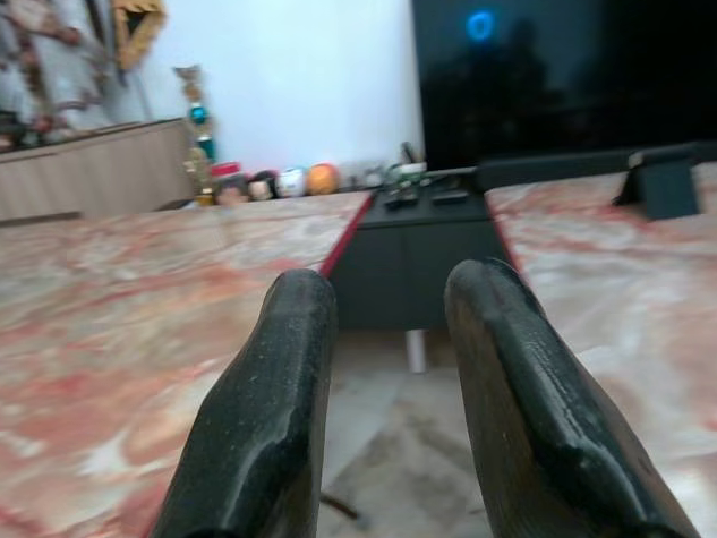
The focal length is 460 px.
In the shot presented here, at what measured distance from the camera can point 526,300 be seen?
8.2 centimetres

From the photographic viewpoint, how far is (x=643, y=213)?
0.54 metres

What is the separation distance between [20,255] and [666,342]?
3.212 ft

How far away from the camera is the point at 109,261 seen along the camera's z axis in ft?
2.36

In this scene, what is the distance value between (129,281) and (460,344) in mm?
612

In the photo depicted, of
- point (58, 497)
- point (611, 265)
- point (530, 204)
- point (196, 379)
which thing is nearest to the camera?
point (58, 497)

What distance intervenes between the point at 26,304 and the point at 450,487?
0.93 metres

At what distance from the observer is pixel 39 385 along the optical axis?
397mm

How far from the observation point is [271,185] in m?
1.56

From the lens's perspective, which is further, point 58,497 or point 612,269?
point 612,269

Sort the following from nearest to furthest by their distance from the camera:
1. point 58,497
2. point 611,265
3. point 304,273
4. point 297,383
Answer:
point 297,383
point 304,273
point 58,497
point 611,265

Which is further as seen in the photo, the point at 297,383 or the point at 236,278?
the point at 236,278

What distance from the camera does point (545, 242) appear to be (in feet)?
1.71

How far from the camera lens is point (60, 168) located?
112.2cm

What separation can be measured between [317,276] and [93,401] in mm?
345

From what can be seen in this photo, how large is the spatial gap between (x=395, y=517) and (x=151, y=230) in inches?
31.31

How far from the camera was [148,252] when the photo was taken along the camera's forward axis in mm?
731

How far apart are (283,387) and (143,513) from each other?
0.25 metres

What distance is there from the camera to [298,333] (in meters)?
0.07

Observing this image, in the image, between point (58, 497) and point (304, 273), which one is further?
point (58, 497)

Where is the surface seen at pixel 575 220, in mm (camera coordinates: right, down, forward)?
(276, -62, 578)

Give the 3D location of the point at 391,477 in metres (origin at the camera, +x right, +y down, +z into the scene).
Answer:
(0.081, 0.512, 1.123)

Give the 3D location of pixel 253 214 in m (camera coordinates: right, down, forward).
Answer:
(-0.196, -0.101, 0.853)
